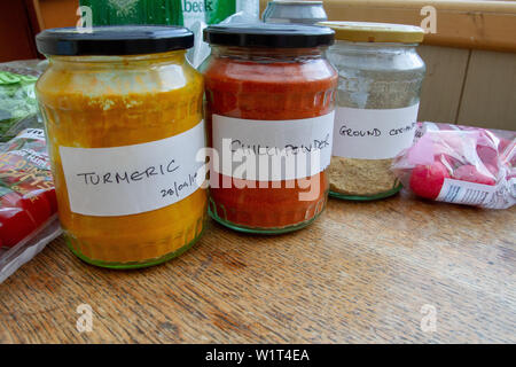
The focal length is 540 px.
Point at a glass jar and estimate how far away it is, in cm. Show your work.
Location: (124, 141)
Opposite edges: (110, 26), (140, 265)
Apparent span = √((140 − 110)² + (265 − 26)²) = 241 px
Actual span ≈ 14.0 cm
Depth = focal length × actual span ÷ apparent span = 540 × 14.0 ÷ 241 = 31.4 cm
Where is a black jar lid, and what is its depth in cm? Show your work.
Location: (114, 40)
Opposite edges: (36, 43), (193, 38)
Apparent span = √((193 − 36)² + (43 − 38)²) = 157 px
Actual span ≈ 8.4 cm
Depth = focal length × actual span ÷ apparent span = 540 × 8.4 ÷ 157 = 28.9 cm
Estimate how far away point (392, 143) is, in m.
0.425
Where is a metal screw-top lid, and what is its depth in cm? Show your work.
Location: (268, 36)
Opposite edges: (204, 34), (334, 36)
Apparent span = √((334 − 204)² + (36 − 34)²) = 130 px
Actual span ≈ 7.8 cm
Depth = focal length × actual span ÷ apparent span = 540 × 7.8 ÷ 130 = 32.4 cm
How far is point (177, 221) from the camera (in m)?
0.347
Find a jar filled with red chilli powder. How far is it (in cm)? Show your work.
Location: (270, 124)
Opposite edges: (267, 232), (270, 25)
Apparent span = √((270 − 267)² + (232 − 25)²) = 207 px
Actual span ≈ 13.5 cm
Depth = focal length × actual span ÷ apparent span = 540 × 13.5 ÷ 207 = 35.2 cm
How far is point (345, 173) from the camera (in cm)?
43.5
